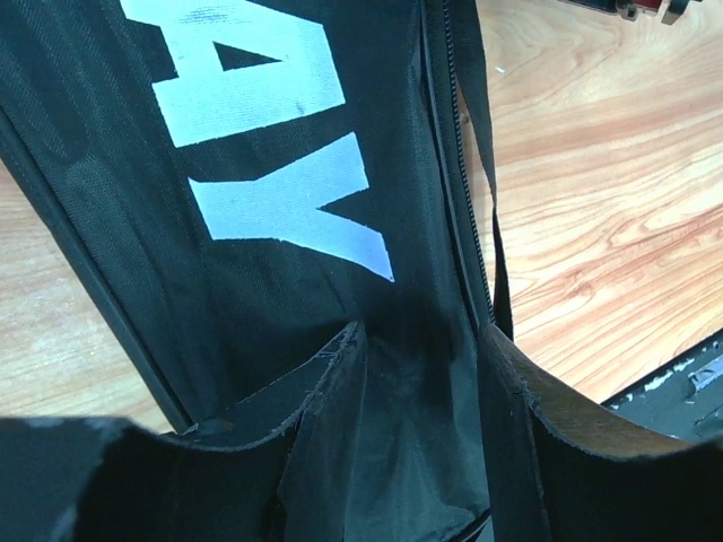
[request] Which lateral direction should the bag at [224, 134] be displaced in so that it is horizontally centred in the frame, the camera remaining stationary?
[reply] Right.
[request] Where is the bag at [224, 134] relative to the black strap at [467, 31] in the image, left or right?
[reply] Left.
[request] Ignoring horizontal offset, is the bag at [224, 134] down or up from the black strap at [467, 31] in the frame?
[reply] Down.
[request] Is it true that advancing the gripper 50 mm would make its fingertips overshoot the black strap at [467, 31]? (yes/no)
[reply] No.
